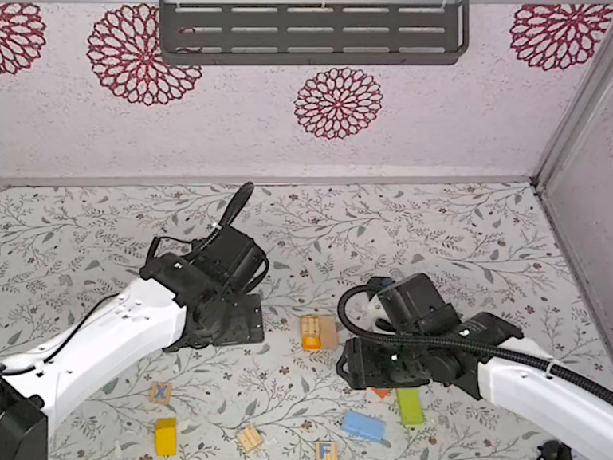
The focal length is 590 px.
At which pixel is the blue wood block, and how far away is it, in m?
(355, 423), 0.902 m
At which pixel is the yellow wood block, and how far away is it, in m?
(166, 431), 0.884 m
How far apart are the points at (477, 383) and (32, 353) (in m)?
0.43
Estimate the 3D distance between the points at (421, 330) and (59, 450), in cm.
56.3
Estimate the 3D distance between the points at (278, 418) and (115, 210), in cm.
53.7
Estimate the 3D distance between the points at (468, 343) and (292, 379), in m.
0.41
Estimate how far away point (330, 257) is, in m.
1.12
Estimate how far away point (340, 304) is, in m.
0.74
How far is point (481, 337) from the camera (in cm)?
61.4
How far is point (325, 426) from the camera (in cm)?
90.9
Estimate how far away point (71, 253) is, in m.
1.12
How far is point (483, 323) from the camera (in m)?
0.62
